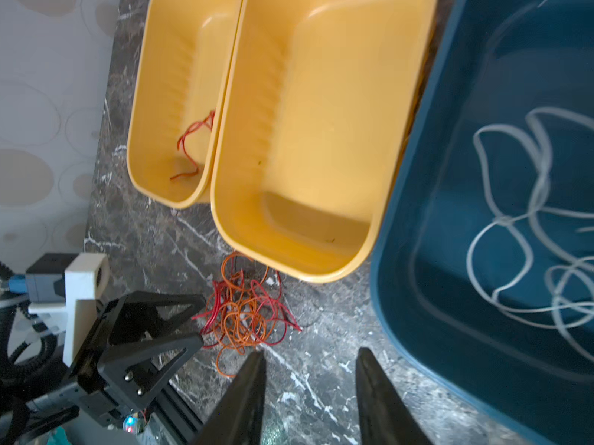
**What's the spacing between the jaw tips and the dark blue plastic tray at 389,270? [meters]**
0.097

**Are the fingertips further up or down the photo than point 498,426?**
up

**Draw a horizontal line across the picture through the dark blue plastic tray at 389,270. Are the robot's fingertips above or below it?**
below

